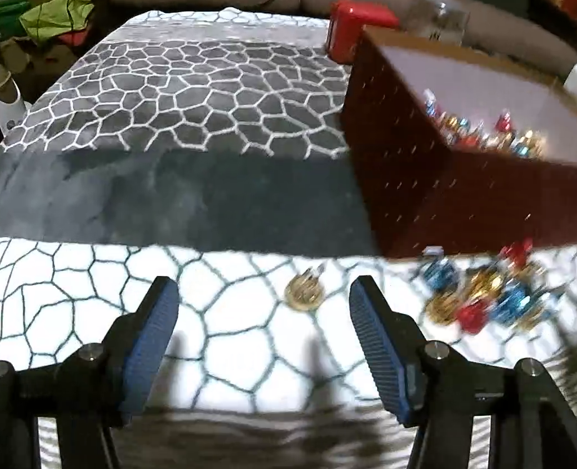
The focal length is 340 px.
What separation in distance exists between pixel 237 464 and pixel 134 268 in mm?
116

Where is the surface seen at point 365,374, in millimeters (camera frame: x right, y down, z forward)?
(39, 71, 159)

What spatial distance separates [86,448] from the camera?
4.8 centimetres

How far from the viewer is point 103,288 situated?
0.545ft

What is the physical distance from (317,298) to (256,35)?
0.367 meters

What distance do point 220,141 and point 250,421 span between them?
0.196 m

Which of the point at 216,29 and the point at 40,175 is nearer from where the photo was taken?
the point at 40,175

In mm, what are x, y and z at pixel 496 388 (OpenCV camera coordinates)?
(54, 41, 71)

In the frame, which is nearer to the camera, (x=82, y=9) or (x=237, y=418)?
(x=237, y=418)

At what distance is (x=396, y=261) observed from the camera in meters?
0.203

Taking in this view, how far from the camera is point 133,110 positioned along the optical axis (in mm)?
266

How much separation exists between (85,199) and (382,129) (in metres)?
0.199

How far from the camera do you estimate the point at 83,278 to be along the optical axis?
0.167 metres

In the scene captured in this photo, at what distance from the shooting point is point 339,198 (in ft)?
0.753

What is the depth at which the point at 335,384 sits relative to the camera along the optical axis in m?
0.154

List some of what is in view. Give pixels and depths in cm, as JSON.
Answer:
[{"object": "single gold candy", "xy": [305, 290], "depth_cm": 18.5}, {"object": "patterned cloth", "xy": [177, 101], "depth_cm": 28.0}]

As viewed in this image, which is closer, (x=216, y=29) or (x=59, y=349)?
(x=59, y=349)

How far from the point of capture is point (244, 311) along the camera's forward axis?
172mm
